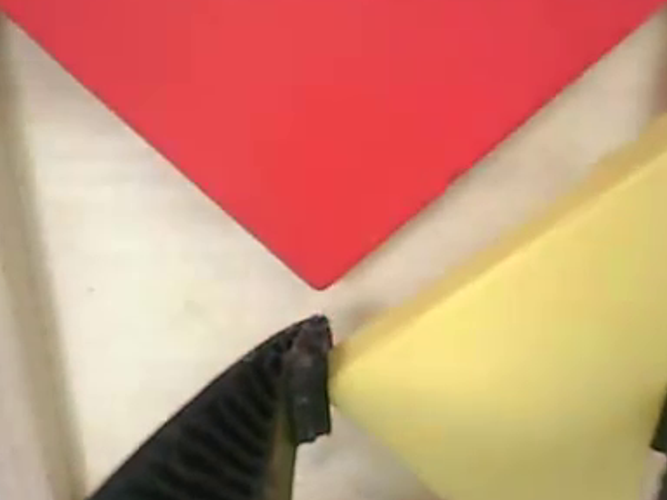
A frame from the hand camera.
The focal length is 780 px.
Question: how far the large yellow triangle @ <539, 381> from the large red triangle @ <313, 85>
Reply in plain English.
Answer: About 52 millimeters.

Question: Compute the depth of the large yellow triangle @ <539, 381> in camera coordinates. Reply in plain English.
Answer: It's 107 millimeters away.

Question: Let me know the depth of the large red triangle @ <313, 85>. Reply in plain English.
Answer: The depth is 109 millimeters.

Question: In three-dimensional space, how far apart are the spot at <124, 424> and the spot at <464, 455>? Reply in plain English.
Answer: About 69 millimeters.

